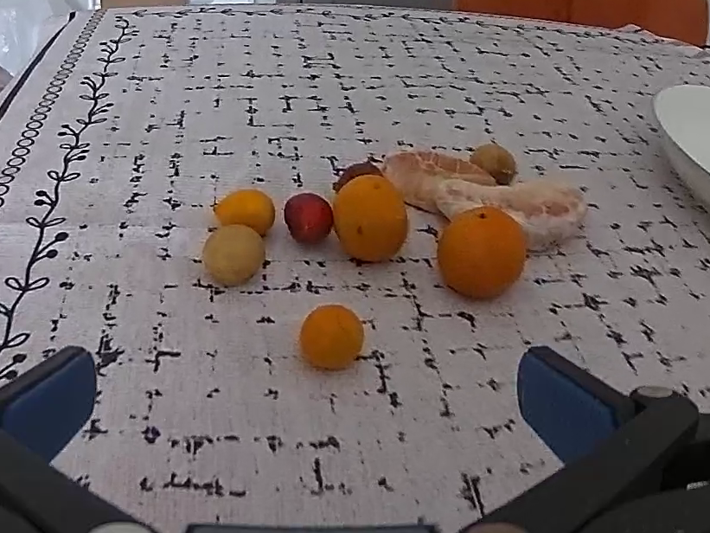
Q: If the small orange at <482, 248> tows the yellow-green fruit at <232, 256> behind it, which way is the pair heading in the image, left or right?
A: right
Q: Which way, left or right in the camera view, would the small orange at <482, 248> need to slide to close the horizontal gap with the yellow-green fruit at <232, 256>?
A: left
